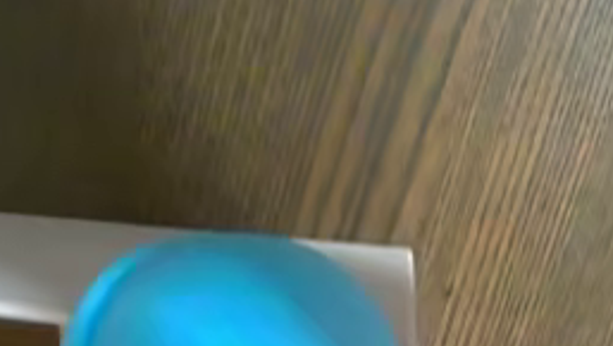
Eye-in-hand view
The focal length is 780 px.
Query: please estimate depth for point column 294, row 175
Measure in centimeters. No need to be exact.
Result: 22
Query: how far away is point column 585, row 41 from point column 161, row 211
Measure in centimeters. No need to be exact.
Result: 13
Query: I want to know how far point column 8, row 158 is from the camera. Measure in centimeters. No need to be exact.
Result: 24
